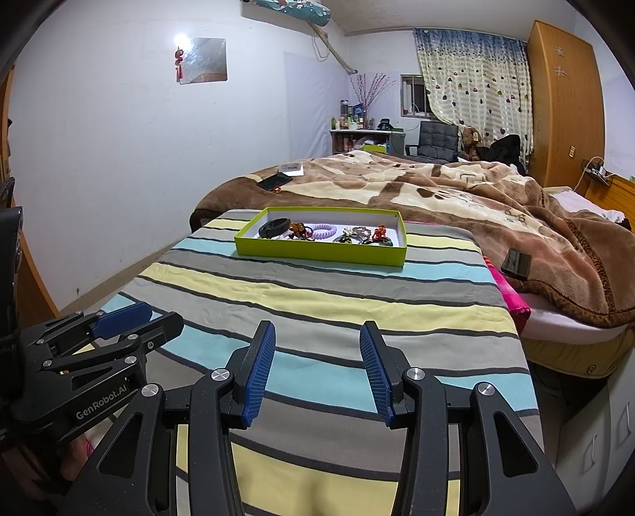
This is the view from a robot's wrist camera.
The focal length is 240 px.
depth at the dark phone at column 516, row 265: 456 millimeters
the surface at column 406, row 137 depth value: 2349 millimeters
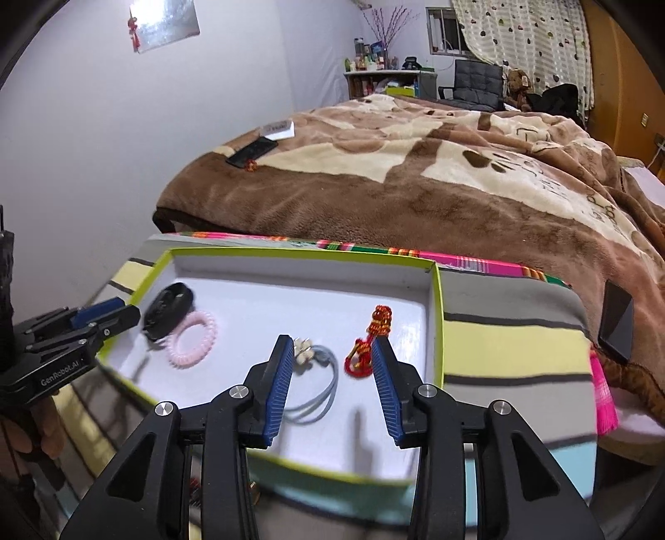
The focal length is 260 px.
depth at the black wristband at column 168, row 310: 200 millimeters
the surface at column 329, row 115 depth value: 845 millimeters
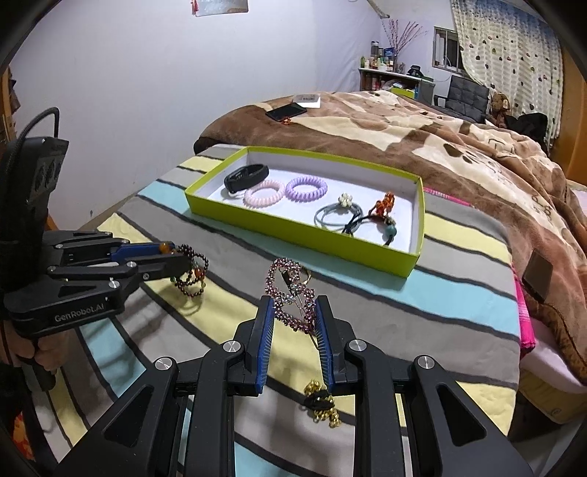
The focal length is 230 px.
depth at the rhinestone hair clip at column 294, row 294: 125 millimeters
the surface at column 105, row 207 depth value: 1137 millimeters
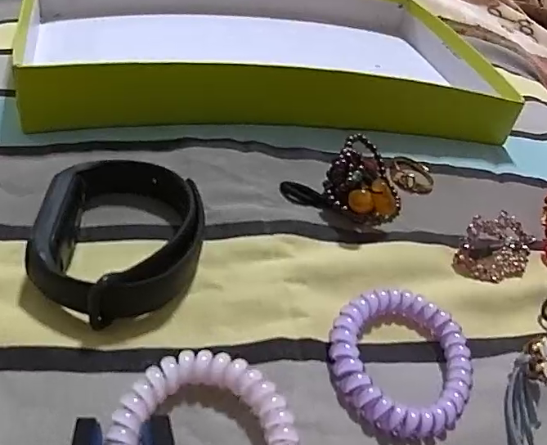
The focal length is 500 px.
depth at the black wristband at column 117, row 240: 163 millimeters
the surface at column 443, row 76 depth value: 341 millimeters
